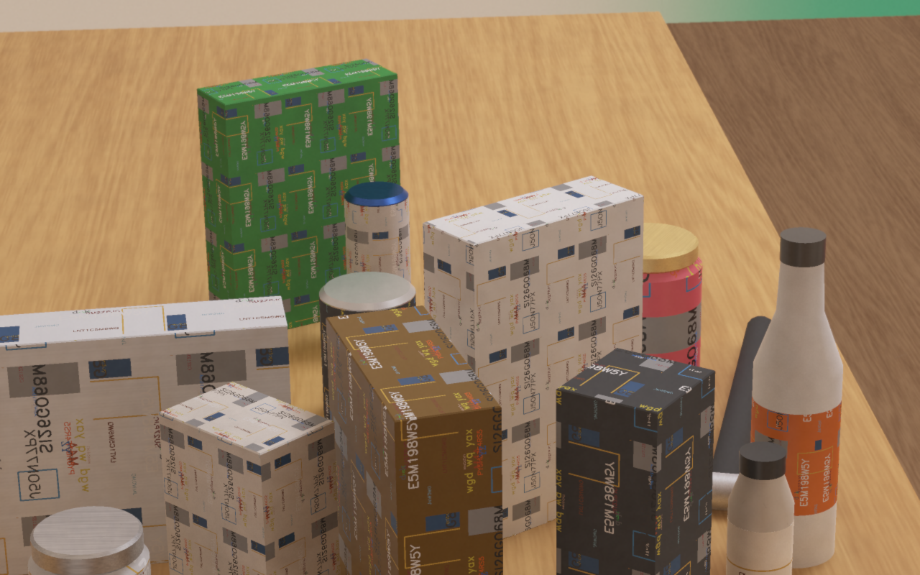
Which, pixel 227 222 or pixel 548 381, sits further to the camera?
pixel 227 222

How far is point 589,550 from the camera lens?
4.706 feet

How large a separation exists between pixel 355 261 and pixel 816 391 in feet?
1.667

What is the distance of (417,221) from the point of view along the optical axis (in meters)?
2.268

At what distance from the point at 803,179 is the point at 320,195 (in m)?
3.115

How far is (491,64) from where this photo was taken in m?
2.759

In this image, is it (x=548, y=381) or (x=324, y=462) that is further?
(x=548, y=381)

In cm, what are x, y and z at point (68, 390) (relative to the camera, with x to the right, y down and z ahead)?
(-26.1, 6.9, 157.7)

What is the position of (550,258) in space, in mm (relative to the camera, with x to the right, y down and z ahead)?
(62, -20, 1609)

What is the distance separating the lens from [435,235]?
159.4 centimetres

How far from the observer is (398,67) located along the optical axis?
2.752 meters

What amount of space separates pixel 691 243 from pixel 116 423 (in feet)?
1.601

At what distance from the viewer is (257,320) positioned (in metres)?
1.592

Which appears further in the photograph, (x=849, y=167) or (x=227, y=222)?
(x=849, y=167)

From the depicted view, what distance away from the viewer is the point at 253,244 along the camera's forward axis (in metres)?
1.976

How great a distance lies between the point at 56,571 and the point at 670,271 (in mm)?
595

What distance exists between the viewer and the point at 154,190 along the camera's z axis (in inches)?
93.06
